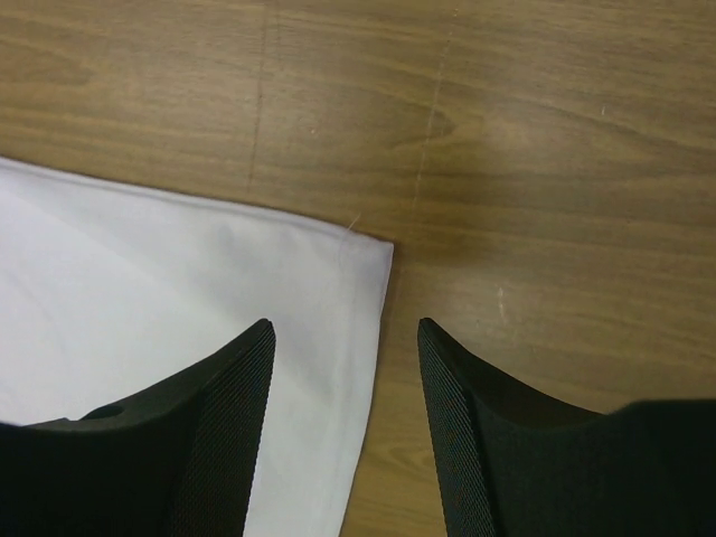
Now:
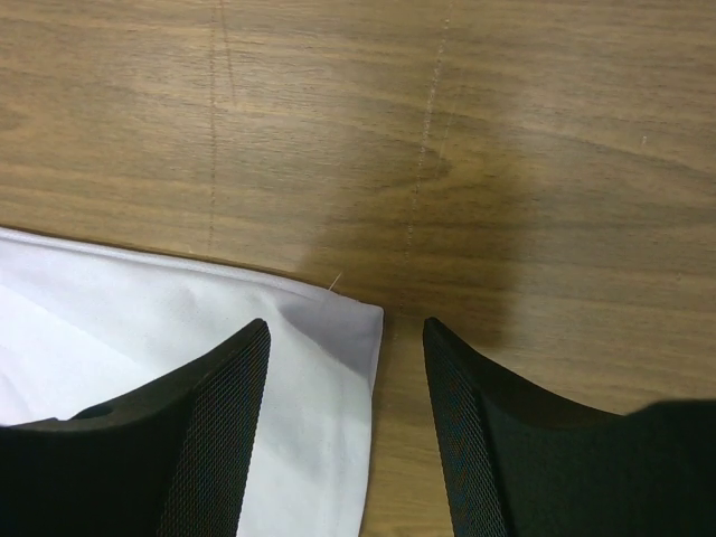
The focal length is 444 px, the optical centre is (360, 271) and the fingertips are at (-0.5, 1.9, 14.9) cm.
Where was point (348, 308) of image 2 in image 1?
[364, 244]
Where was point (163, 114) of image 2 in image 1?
[218, 76]
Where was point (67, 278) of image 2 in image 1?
[119, 214]
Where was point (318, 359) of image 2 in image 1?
[334, 289]
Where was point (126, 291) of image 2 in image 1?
[172, 226]
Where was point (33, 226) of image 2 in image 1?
[90, 170]
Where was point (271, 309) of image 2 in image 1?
[298, 243]
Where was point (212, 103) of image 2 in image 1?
[260, 68]
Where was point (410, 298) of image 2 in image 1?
[416, 236]
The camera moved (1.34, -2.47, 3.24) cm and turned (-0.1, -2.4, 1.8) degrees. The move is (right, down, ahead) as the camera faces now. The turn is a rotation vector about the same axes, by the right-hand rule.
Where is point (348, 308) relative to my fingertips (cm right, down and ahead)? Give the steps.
Match in image 1: (364, 244)
Lens distortion: small
Corrected for the turn = (364, 244) rotated by (0.1, 2.4, -1.8) degrees = (382, 243)
Parallax in y = 243 - 308 = -65 px
Pixels from centre = 243 - 271 = -28 px
Depth = (focal length · move down - pixels from centre · move ahead) / parallax = (444 · (-2.47) - (-28) · 3.24) / (-65) = (-1096.68 - (-90.72)) / (-65) = -1005.96 / (-65) = 15.5 cm
Right of the camera = (x - centre x) · depth / focal length = (348 - 360) · 15.5 / 444 = -0.4 cm
Down from the camera = (y - centre y) · depth / focal length = (308 - 271) · 15.5 / 444 = 1.3 cm
Offset = (right, down, depth) - fingertips = (-0.4, 1.3, 15.5) - (-0.5, 1.9, 14.9) = (0.1, -0.6, 0.6) cm
If I closed now, would that point be between the fingertips? maybe
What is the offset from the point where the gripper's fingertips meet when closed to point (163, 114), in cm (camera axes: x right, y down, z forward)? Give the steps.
Match in image 1: (218, 76)
Lens distortion: small
Corrected for the turn = (218, 76) rotated by (0.1, 2.4, -1.8) degrees = (232, 82)
Parallax in x = 232 - 163 = 69 px
Pixels from centre = 232 - 360 = -128 px
Depth = (focal length · move right - pixels from centre · move ahead) / parallax = (444 · 1.34 - (-128) · 3.24) / 69 = (594.96 - (-414.72)) / 69 = 1009.68 / 69 = 14.6 cm
Right of the camera = (x - centre x) · depth / focal length = (163 - 360) · 14.6 / 444 = -6.5 cm
Down from the camera = (y - centre y) · depth / focal length = (114 - 271) · 14.6 / 444 = -5.2 cm
Offset = (right, down, depth) - fingertips = (-6.5, -5.2, 14.6) - (-0.5, 1.9, 14.9) = (-6.0, -7.1, -0.3) cm
If I closed now, would that point be between the fingertips? no
